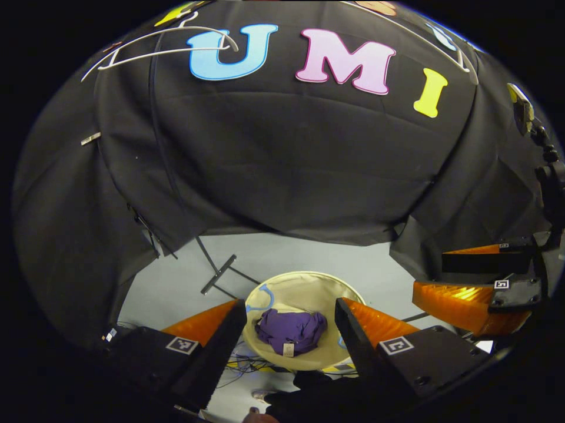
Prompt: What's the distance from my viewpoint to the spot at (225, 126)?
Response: Roughly 60.6 centimeters from the viewpoint.

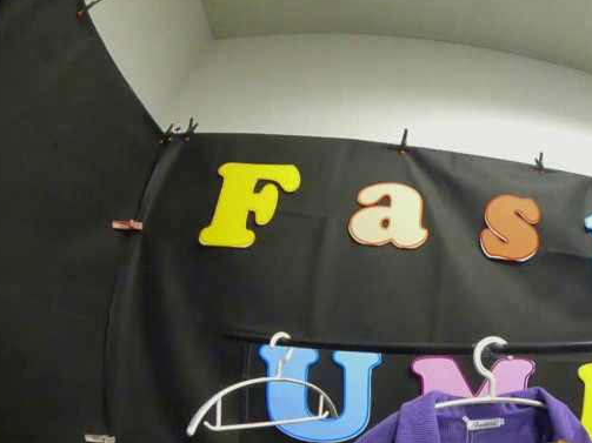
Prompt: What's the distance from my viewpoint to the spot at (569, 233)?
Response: Roughly 96.9 centimeters from the viewpoint.

